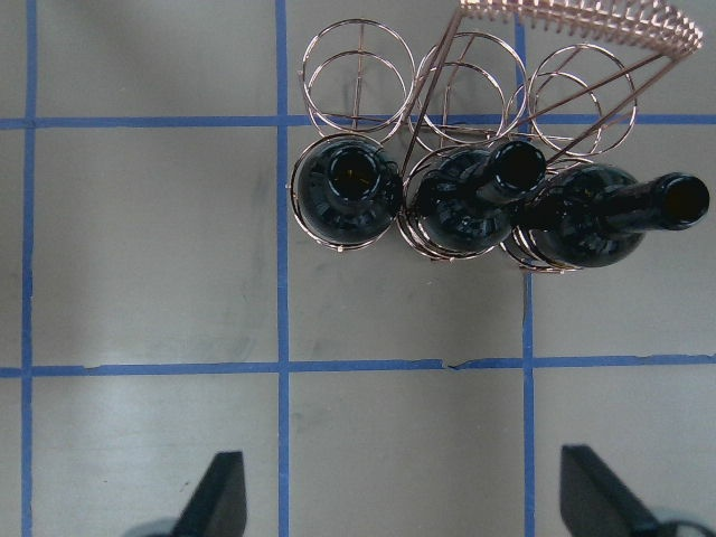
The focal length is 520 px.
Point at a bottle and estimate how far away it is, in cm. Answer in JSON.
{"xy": [590, 217], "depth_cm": 32.9}
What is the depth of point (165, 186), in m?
0.497
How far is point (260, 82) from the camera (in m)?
0.501
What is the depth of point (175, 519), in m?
0.492
